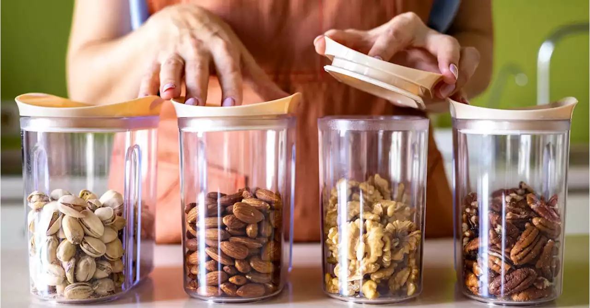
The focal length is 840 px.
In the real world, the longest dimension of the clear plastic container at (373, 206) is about 0.143 m.
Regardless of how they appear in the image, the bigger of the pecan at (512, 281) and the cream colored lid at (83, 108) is the cream colored lid.
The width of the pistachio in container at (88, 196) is 0.101 m.
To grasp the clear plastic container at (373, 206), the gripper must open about 0.080 m.
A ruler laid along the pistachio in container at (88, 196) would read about 0.155 m.
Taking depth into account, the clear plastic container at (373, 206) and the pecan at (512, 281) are 0.118 m apart.
